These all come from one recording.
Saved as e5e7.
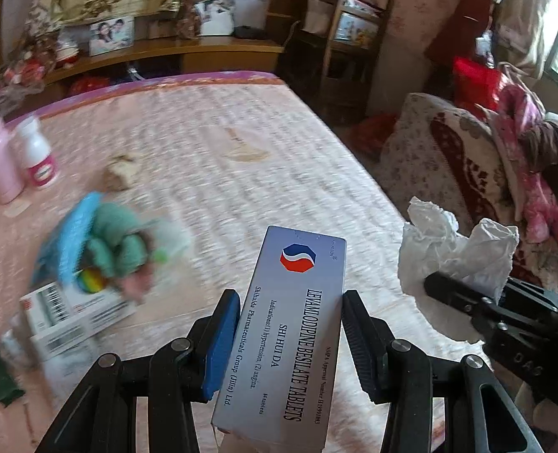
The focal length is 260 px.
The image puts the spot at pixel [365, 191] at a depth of 37.2 cm.
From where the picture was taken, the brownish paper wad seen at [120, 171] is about 26.0 cm away.
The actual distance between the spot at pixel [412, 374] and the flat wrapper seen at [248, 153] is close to 36.8 cm.
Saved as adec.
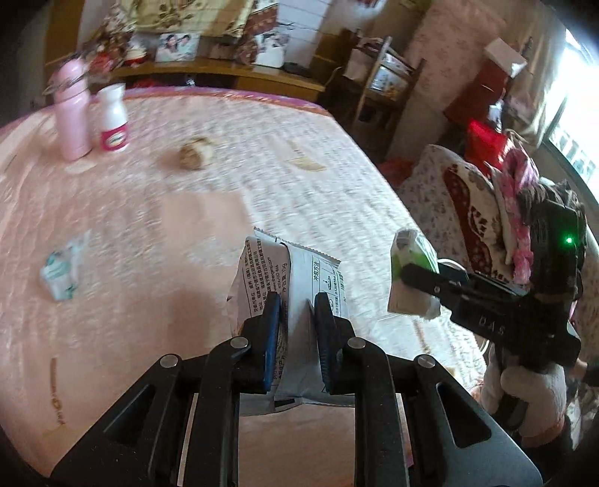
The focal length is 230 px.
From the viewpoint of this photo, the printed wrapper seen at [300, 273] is 12.5 cm away.
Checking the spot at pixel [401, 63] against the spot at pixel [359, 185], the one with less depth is the spot at pixel [359, 185].
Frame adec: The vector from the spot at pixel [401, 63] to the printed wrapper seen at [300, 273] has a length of 163.3 cm.
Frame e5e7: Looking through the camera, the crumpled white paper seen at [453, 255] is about 14.3 cm away.
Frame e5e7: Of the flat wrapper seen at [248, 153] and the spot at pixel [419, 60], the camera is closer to the flat wrapper seen at [248, 153].
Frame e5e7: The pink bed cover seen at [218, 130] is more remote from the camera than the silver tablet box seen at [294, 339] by 31.2 cm.
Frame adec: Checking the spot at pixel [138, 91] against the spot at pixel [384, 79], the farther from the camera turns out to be the spot at pixel [384, 79].
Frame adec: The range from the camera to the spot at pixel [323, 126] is 54.6 cm.
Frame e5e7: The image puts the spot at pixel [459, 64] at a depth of 72.6 cm.
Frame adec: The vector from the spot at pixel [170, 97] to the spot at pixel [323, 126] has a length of 41.4 cm.
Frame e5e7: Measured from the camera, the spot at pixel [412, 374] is 5.8 cm away.
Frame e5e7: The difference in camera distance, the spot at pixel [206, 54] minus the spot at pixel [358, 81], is -23.1 cm.
